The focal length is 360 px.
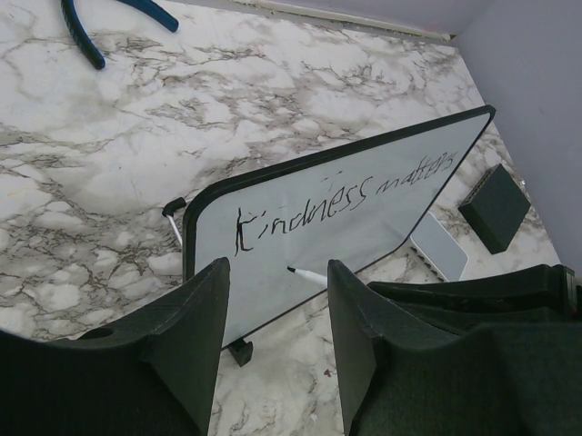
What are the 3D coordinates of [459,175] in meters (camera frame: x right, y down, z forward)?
(0.294, -0.083, 0.629)

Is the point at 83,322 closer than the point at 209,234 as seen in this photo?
No

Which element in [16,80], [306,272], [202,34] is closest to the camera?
[306,272]

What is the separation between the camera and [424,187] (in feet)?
1.137

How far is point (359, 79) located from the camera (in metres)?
0.585

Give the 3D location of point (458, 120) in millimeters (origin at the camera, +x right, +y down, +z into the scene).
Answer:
(131, -81, 281)

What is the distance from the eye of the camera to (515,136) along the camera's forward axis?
75.9cm

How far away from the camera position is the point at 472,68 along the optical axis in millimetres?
813

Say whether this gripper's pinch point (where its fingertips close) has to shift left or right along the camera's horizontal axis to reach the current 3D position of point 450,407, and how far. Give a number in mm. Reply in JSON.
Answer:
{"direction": "right", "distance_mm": 25}

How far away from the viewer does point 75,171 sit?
13.10 inches

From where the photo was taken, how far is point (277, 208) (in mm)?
209

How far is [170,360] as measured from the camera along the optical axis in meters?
0.079

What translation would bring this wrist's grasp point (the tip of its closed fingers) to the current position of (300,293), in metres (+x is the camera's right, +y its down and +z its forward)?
(0.013, 0.051, 0.201)

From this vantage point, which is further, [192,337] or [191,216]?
[191,216]

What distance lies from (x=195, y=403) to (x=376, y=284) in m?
0.196

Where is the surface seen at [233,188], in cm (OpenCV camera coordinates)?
(-2.9, -1.6, 17.2)

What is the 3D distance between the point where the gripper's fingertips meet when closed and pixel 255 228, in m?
0.065

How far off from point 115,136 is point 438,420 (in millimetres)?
392

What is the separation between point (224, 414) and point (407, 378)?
1.061ft

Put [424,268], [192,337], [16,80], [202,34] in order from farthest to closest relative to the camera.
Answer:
[424,268], [202,34], [16,80], [192,337]

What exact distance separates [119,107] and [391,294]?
330mm

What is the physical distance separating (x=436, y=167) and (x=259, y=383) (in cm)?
26.7

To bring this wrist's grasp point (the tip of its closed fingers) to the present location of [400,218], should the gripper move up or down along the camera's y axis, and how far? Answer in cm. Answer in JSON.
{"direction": "up", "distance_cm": 2.3}

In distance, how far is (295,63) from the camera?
1.721 feet

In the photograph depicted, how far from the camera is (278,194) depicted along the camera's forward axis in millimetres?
200

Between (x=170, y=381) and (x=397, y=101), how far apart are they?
24.61 inches

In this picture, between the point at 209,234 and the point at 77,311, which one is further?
the point at 77,311
